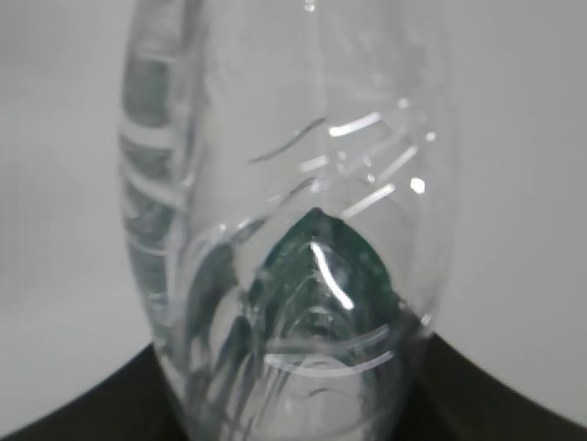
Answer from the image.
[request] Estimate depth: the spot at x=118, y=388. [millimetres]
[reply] Estimated at 73 millimetres.
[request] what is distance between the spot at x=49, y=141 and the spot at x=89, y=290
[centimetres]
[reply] Best guess: 11.2 centimetres.
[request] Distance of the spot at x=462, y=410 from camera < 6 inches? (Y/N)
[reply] Y.
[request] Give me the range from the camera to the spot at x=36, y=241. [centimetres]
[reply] 27.1 centimetres from the camera.
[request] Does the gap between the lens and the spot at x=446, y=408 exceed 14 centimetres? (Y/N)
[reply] N.
